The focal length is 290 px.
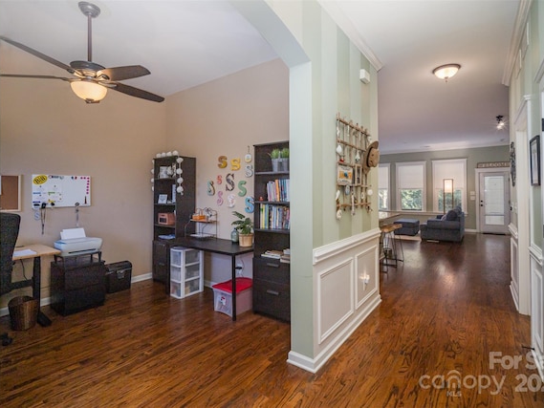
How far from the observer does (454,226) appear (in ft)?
23.8

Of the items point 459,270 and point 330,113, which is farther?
point 459,270

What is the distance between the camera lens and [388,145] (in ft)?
30.1

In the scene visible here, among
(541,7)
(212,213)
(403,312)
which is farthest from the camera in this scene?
(212,213)

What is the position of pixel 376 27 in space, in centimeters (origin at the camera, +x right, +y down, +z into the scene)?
(94, -159, 260)

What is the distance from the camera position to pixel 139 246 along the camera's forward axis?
449 centimetres

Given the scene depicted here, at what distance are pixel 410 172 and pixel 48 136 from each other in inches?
391

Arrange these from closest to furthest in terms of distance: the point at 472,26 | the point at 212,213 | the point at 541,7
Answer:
the point at 541,7, the point at 472,26, the point at 212,213

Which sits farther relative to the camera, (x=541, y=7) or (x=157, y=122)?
(x=157, y=122)

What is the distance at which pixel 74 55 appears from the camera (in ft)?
11.3

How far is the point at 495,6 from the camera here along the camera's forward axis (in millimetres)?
2287

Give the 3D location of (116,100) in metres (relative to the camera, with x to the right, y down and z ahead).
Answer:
(-2.18, -1.45, 4.20)

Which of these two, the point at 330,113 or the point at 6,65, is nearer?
the point at 330,113

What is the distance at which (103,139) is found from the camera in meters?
4.11

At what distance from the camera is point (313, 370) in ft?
6.96

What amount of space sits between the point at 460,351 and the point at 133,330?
2.88m

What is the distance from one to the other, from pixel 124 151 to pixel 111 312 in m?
2.26

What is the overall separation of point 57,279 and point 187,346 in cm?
189

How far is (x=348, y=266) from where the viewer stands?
266cm

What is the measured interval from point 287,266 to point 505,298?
2.74 meters

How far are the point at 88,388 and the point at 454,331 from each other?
2983 millimetres

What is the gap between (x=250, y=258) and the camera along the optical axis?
3.63 meters

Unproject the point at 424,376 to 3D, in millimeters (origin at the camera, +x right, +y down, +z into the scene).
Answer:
(1062, 1206, 2010)
